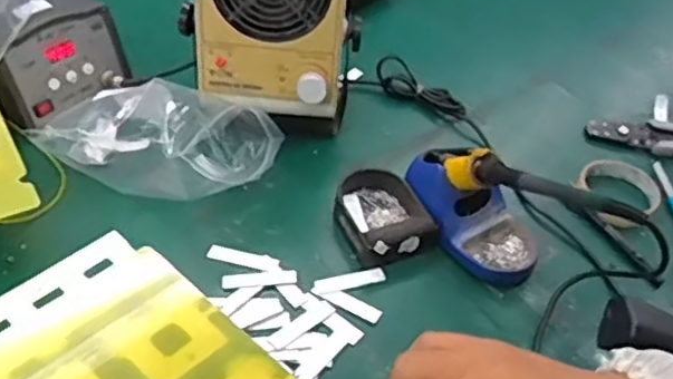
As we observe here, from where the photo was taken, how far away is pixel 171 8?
1056 mm

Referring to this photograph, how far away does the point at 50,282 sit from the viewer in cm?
45.3

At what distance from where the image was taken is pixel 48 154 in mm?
694

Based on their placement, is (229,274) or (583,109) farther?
(583,109)

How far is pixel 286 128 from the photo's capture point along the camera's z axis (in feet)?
2.46

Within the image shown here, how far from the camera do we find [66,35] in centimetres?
73.0

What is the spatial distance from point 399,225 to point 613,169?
0.27m

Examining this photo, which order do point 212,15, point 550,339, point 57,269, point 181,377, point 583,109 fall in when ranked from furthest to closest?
point 583,109 → point 212,15 → point 550,339 → point 57,269 → point 181,377

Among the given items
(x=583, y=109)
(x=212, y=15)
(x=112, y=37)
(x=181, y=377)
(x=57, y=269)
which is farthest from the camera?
(x=583, y=109)

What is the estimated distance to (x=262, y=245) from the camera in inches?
26.26

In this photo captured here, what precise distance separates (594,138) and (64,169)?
0.56 metres

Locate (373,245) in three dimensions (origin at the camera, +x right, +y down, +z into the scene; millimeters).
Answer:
(33, 50, 635)

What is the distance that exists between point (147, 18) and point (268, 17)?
0.44m

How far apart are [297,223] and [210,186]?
0.09 meters

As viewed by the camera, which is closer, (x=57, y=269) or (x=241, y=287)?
(x=57, y=269)

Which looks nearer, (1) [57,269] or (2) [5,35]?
(1) [57,269]

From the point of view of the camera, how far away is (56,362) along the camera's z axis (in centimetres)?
41.3

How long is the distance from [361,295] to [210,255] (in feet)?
0.46

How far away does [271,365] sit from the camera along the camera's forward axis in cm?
41.9

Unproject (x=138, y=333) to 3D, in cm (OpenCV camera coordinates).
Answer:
(-11.7, 8.6, 43.0)

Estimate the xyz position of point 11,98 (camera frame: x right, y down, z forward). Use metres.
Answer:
(-0.306, -0.086, 0.694)

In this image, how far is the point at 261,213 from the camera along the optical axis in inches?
27.03

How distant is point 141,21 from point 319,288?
609mm
